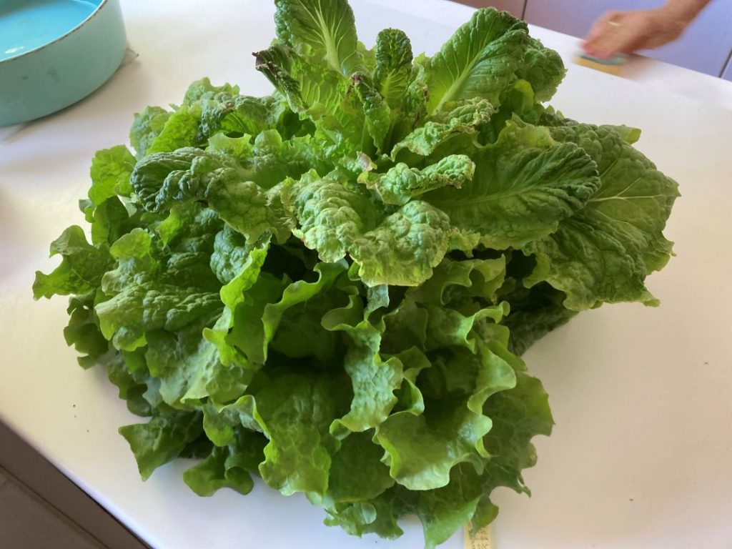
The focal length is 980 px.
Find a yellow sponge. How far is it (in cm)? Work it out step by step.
Position in the image: (603, 63)
Edge pixels: (575, 61), (622, 63)
Size in pixels = √((622 - 575)² + (63 - 61)²) = 47 px
Physical size ≈ 8.0 cm
Distance from the camera = focal length × physical size / size in pixels = 980 × 8.0 / 47 = 166.8 cm
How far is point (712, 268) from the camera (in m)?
1.353
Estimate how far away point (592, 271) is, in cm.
116.4
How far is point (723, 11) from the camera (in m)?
2.043
